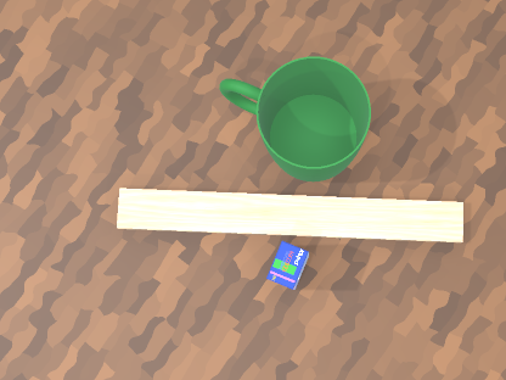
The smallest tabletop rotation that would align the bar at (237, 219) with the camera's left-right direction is 3°.
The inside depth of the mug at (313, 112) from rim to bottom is 9.5 centimetres.
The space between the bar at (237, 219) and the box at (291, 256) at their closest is 0.9 centimetres.
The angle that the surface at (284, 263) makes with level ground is 0°.
